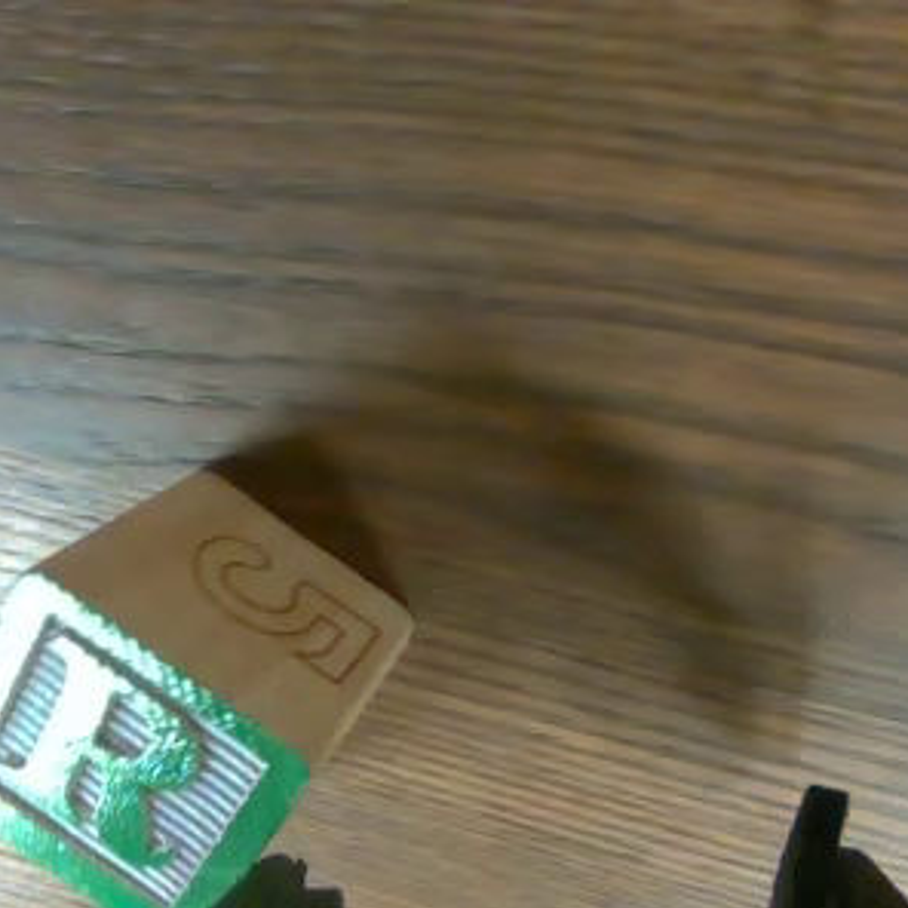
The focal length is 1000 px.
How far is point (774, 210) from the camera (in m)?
0.09
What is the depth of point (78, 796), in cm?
9.5
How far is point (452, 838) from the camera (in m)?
0.12
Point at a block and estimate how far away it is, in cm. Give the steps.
Pixel: (194, 645)
Edge pixels: (41, 859), (278, 520)
Apparent size = √((278 − 41)² + (859 − 520)²) = 414 px
Actual size ≈ 4.1 cm
Depth = focal length × actual size / apparent size = 1000 × 4.1 / 414 = 9.9 cm
